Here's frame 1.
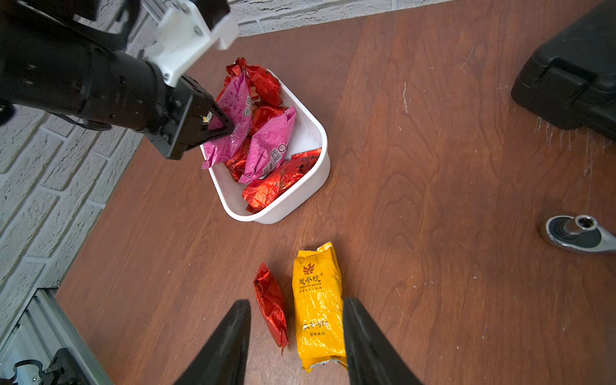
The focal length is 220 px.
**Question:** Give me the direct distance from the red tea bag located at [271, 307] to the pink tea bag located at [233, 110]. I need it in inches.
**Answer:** 9.5 in.

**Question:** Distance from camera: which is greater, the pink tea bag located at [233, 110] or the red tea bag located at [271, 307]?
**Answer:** The pink tea bag.

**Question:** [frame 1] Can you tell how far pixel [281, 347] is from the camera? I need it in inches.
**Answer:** 9.2 in.

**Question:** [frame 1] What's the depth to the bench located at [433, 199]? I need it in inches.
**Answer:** 9.8 in.

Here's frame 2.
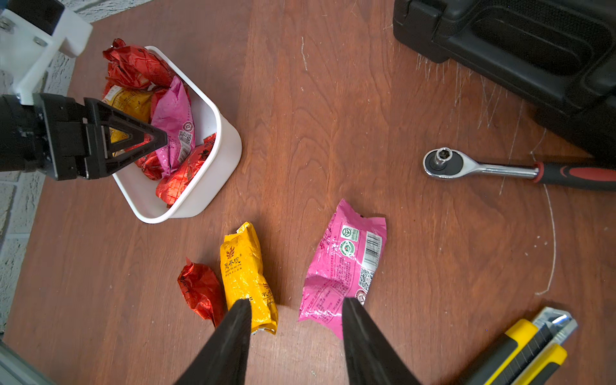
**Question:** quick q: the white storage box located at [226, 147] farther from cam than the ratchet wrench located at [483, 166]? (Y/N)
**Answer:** Y.

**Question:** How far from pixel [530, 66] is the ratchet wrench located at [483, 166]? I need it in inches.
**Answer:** 2.9 in.

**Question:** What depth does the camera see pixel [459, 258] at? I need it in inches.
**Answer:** 7.8 in.

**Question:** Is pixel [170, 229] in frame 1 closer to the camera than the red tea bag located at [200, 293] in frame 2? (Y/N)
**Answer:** N.

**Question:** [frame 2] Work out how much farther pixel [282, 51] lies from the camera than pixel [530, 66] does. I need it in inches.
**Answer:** 5.6 in.

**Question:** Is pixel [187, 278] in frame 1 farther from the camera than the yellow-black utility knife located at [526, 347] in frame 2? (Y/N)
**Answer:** Y.

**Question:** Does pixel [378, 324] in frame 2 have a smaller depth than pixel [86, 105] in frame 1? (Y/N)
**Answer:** N.

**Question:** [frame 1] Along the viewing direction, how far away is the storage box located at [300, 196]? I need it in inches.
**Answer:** 11.0 in.

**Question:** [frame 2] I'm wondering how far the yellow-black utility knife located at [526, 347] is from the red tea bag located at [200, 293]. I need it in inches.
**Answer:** 11.6 in.

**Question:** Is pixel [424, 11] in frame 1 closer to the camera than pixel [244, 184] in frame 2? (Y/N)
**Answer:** N.

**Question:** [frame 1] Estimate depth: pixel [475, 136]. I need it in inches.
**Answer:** 10.1 in.

